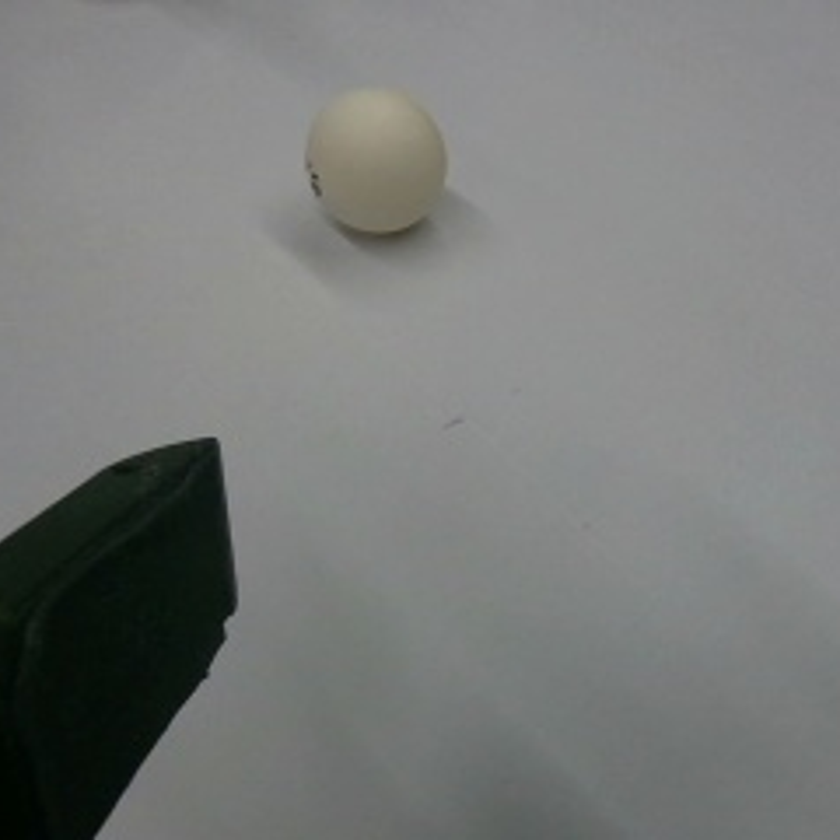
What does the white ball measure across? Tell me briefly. Around 3.9 centimeters across.
